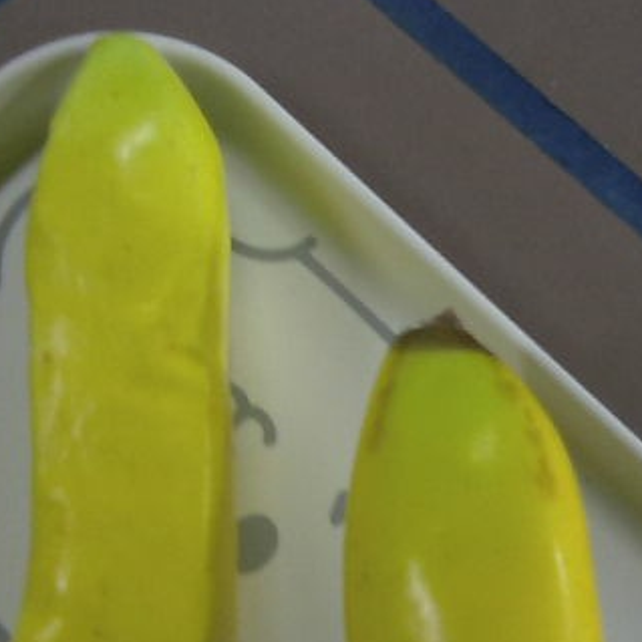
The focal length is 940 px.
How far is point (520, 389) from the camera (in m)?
0.126
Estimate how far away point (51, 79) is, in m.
0.177
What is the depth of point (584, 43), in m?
0.201
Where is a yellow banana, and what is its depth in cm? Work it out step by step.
Position in the image: (123, 640)
Edges: (34, 391), (228, 406)
Size in the image = √((228 - 34)² + (406 - 391)²) = 195 px
Physical size ≈ 2.9 cm
Depth = focal length · physical size / size in the image = 940 · 2.9 / 195 = 14.0 cm
